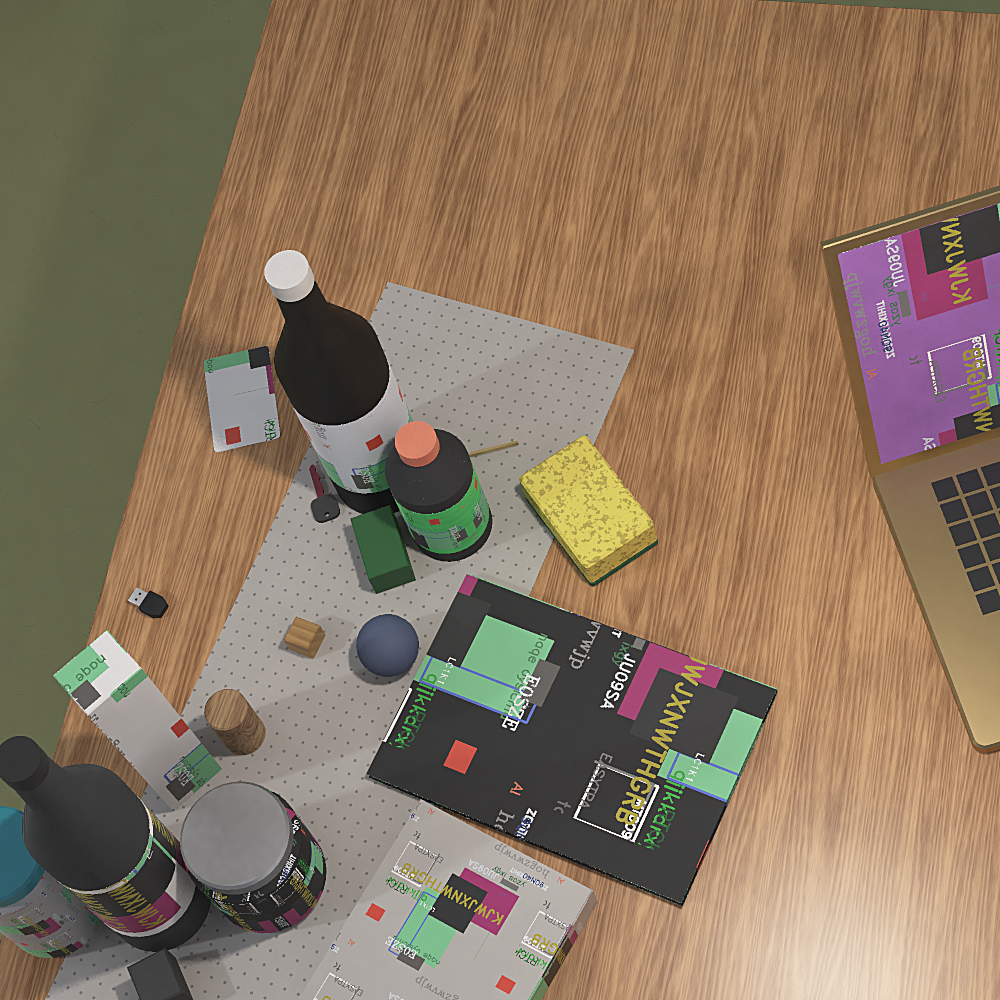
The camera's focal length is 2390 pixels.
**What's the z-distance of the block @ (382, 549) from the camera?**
1.79m

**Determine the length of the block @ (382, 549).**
0.06m

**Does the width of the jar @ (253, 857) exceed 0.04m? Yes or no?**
Yes

